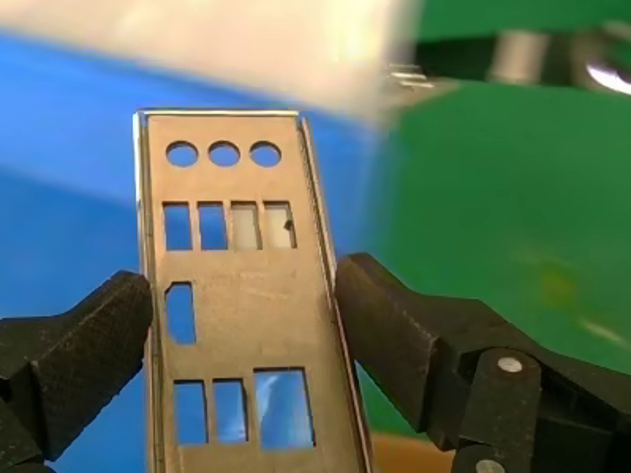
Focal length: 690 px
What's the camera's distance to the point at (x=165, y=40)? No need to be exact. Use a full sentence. From where the picture was taken, the point at (x=165, y=40) is about 16 in away.
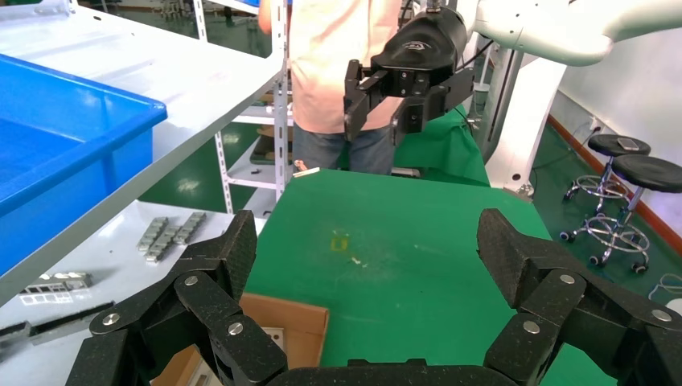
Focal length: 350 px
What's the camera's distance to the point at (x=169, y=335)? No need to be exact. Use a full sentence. From where the picture was taken, the point at (x=169, y=335) is about 4 in away.
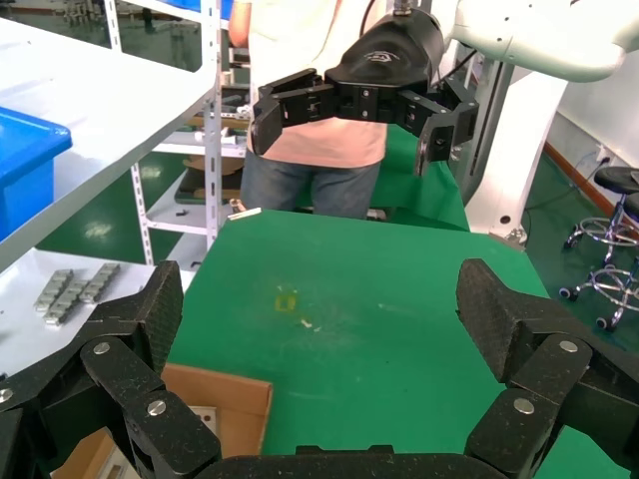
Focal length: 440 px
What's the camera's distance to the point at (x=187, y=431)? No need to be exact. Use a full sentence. From where the picture was taken, the point at (x=187, y=431) is about 3 in away.
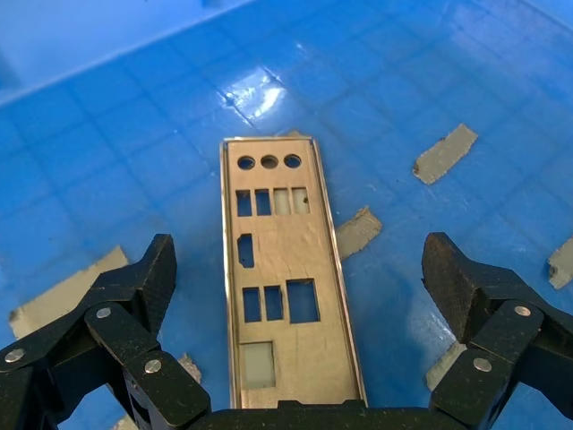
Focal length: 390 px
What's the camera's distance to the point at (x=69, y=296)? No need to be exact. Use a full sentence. From where the picture was taken, the point at (x=69, y=296) is about 7 in away.
